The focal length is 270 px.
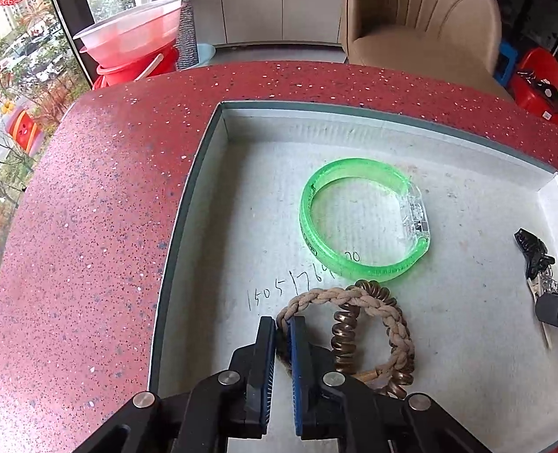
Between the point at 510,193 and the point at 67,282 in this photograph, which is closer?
the point at 67,282

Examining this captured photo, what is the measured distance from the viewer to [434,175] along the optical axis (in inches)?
6.81

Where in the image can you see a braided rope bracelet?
(370,302)

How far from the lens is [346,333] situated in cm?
11.8

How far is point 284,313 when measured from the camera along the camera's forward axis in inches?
4.85

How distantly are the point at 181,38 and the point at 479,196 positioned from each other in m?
1.330

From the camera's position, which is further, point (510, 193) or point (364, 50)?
point (364, 50)

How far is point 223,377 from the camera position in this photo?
7.3cm

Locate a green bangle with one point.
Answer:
[364, 226]

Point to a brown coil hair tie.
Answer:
(346, 338)

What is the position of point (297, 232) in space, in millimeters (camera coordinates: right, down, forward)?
(10, 3, 151)

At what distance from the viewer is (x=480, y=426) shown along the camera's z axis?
0.306 ft

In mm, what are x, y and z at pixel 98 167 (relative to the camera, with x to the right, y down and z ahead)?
(-148, -52, 187)

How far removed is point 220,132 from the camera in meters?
0.164

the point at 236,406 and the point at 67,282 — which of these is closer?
the point at 236,406

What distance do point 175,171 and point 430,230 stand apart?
17.3 cm

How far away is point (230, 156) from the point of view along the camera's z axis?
17.8 centimetres

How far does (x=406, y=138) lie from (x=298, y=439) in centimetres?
19.2

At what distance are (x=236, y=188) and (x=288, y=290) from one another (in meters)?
0.071

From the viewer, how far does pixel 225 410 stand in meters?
0.062
